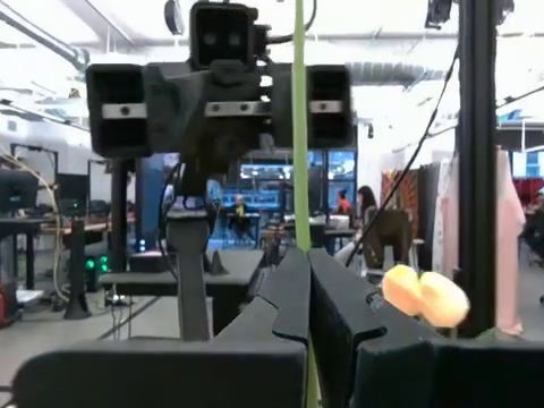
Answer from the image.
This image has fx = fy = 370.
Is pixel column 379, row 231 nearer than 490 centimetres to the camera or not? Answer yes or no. yes
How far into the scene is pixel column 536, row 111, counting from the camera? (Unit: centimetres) about 467.9 centimetres
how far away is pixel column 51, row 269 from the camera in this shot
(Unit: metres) about 4.383 metres
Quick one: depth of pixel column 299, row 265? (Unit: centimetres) about 9.1 centimetres
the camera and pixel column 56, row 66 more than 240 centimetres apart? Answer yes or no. yes
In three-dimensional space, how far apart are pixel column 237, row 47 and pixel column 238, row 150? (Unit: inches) about 3.1 inches
